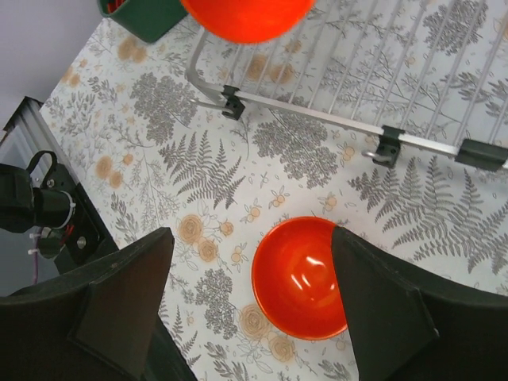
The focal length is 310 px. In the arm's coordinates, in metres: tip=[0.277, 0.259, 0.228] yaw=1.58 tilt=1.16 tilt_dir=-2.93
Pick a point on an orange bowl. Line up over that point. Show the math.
Orange bowl: at (295, 287)
Spot straight below the gripper: (338, 254)
Offset right in the picture ≈ -0.039 m
Offset up in the picture ≈ -0.034 m
Picture right, in the arm's axes = (cos(yaw), sin(yaw)) = (cos(1.58), sin(1.58)) = (-0.009, 1.000)
Picture up, in the arm's axes = (-sin(yaw), cos(yaw)) = (-1.000, -0.009)
Move = offset right · picture right + offset up · picture up = -0.039 · (-0.009, 1.000) + (-0.034) · (-1.000, -0.009) = (0.034, -0.039) m
New position = tip + move = (0.277, 0.259) + (0.034, -0.039) = (0.311, 0.220) m
Length of the move = √(0.034² + (-0.039)²) = 0.052 m
Lined up already (within 0.02 m)? 0.052 ≥ 0.02, so no
